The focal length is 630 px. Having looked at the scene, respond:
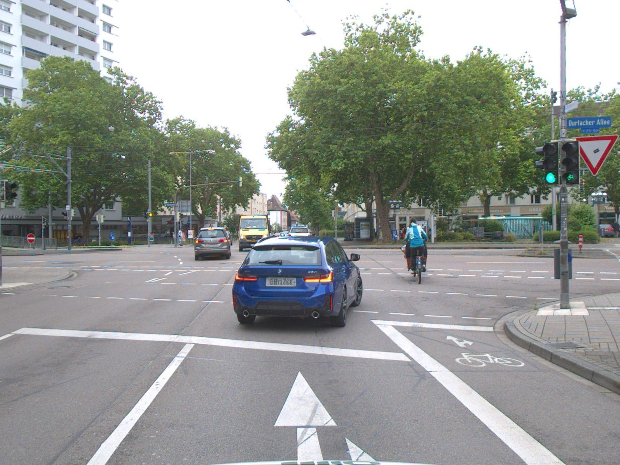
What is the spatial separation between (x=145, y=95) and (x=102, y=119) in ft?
37.2

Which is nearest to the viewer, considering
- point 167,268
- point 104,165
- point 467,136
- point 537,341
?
point 537,341

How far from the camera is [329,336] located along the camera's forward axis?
942cm

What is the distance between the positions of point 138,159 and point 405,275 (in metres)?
56.9

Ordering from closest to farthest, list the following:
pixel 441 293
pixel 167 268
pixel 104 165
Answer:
pixel 441 293 → pixel 167 268 → pixel 104 165

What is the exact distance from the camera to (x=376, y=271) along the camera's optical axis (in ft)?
70.8

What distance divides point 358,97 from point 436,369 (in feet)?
154

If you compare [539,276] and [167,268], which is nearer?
[539,276]

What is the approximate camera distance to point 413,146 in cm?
5525

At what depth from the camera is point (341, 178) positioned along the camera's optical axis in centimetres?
7453

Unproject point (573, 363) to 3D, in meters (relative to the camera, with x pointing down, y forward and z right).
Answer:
(1.41, 7.14, 2.98)

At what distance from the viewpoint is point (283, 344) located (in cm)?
863

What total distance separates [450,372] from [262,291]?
357 cm

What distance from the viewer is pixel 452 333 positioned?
982 centimetres

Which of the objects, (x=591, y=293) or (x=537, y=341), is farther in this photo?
(x=591, y=293)

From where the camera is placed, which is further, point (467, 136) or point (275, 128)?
point (275, 128)

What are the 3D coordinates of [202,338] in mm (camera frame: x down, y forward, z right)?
(1471, 9095, -1570)

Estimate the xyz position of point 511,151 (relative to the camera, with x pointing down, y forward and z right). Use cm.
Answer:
(-930, 7596, 2428)

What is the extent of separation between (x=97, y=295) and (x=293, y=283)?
319 inches

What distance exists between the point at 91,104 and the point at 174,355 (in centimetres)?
6798

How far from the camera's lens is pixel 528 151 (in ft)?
263

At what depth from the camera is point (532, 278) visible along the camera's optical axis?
60.7 ft

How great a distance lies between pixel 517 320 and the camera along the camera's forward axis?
10.6m
